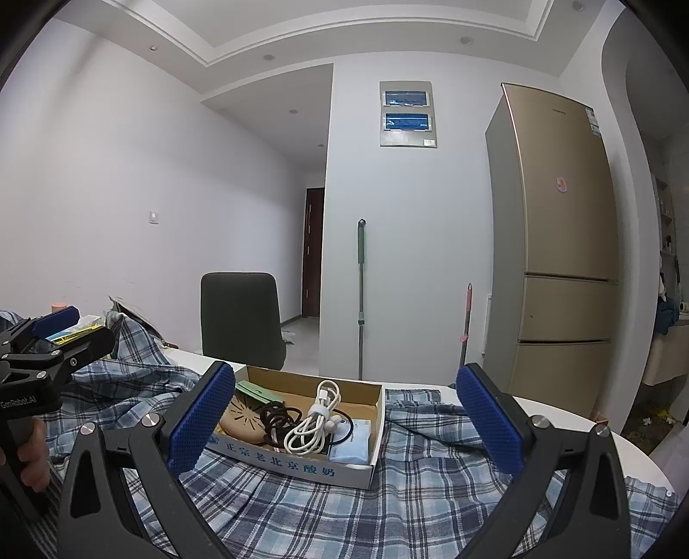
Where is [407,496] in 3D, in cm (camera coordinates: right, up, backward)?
(6.5, -21.3, -20.1)

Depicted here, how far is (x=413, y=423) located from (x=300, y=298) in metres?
4.12

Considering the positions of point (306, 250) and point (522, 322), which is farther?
point (306, 250)

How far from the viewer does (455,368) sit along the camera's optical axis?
52.84 inches

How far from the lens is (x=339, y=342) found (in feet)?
4.92

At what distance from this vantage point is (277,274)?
359.5 centimetres

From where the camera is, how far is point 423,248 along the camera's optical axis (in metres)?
1.35

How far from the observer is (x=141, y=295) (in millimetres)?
1498

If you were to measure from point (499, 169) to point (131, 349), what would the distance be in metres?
1.47

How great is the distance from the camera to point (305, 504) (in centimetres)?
18.6

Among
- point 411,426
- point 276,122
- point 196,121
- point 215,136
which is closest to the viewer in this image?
point 411,426

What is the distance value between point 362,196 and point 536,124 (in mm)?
996

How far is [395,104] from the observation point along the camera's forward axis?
1.30 m

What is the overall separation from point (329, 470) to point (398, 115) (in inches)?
65.48

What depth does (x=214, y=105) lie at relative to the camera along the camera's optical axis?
180.7 cm

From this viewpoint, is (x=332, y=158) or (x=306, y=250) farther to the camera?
(x=306, y=250)

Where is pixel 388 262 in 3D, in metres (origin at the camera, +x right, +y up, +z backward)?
(0.240, 0.133, -1.404)
